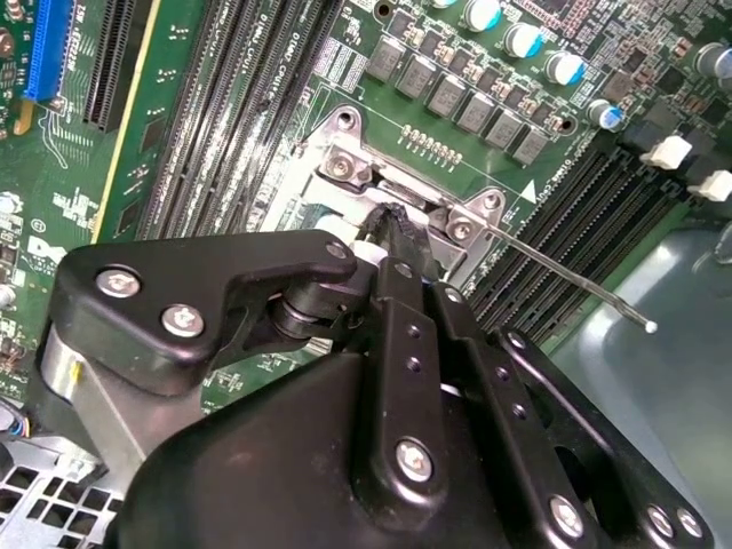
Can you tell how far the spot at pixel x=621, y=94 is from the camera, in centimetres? Roughly 13.7 cm from the viewpoint.
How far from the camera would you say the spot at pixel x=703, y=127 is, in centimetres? The spot at pixel x=703, y=127 sits about 14.3 cm away.
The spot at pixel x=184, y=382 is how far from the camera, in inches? 2.8 in from the camera.
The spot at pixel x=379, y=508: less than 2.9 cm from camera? no
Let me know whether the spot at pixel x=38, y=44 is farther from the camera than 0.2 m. no
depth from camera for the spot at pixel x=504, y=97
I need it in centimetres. Close to 13.9 cm.
